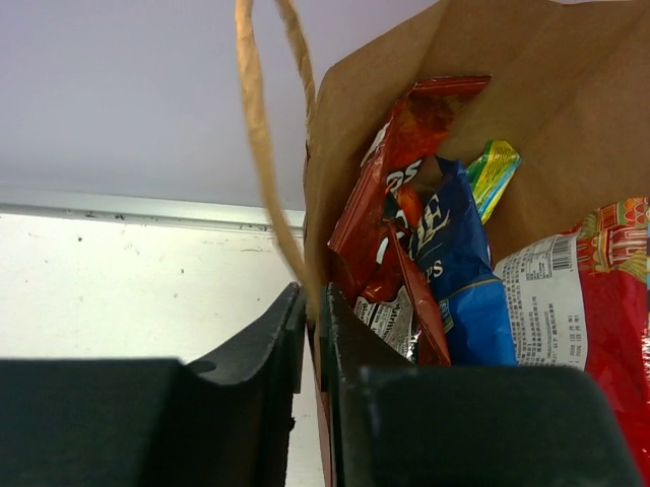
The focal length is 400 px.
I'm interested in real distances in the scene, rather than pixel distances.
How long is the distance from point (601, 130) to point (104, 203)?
1.467 feet

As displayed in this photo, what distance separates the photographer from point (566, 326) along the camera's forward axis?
21.4 cm

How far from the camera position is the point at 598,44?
0.740ft

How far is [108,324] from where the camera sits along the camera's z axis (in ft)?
1.22

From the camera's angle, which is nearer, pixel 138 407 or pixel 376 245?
pixel 138 407

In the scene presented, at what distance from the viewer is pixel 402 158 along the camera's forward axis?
30.4 cm

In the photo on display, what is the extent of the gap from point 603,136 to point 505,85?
6.8 cm

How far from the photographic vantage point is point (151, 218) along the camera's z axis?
0.42 meters

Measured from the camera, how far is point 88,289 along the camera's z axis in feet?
1.25

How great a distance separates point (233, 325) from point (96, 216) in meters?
0.19

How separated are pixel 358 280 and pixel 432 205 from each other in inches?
2.84

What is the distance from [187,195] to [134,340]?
0.15 meters

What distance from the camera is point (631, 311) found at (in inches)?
7.27

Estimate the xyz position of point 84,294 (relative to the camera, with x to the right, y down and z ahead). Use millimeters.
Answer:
(-239, 47, 380)

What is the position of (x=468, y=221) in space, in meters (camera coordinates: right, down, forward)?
(0.077, -0.014, 0.221)

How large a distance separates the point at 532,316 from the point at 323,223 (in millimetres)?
137

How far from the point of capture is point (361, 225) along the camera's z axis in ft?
0.71

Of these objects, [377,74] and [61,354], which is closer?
[377,74]

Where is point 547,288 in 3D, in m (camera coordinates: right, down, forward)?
(0.126, 0.024, 0.228)

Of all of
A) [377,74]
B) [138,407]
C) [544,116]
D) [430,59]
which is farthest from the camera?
[544,116]

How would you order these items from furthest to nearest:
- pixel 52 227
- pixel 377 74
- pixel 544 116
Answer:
1. pixel 52 227
2. pixel 544 116
3. pixel 377 74

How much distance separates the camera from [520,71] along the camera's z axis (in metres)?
0.25

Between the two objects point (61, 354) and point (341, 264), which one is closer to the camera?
point (341, 264)
